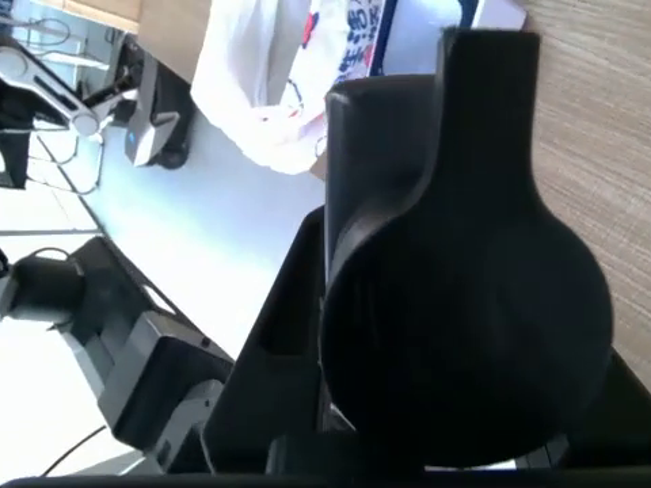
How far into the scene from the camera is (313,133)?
0.47 meters

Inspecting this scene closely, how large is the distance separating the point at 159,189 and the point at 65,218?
3.106 ft

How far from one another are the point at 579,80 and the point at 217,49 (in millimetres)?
433

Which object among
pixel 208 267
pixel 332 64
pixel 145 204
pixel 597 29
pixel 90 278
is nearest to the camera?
pixel 597 29

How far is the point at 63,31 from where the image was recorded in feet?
9.03

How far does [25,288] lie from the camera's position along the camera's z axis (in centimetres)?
56.8

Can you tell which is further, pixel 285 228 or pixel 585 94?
pixel 285 228

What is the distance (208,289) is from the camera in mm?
2056

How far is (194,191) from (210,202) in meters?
0.15

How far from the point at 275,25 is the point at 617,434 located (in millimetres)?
561

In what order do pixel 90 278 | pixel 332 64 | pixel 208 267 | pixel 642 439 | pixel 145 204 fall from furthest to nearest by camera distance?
pixel 145 204 > pixel 208 267 > pixel 90 278 > pixel 332 64 > pixel 642 439

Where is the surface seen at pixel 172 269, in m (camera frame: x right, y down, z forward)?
(-0.749, 0.123, 2.280)

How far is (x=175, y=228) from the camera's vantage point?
2269 millimetres

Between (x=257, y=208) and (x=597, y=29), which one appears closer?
(x=597, y=29)

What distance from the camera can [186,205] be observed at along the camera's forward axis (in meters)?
2.19

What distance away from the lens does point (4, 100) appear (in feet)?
7.91

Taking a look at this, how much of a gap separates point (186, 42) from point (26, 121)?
7.697 feet

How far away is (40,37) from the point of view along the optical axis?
2660mm

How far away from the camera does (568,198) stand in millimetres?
306

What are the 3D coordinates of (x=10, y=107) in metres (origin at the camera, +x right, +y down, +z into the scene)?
(-1.634, -0.712, 2.455)

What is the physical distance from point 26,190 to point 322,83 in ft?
10.56

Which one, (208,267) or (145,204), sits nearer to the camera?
(208,267)

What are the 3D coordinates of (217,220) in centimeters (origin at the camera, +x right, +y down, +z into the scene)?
(-46.6, -10.5, 200.2)
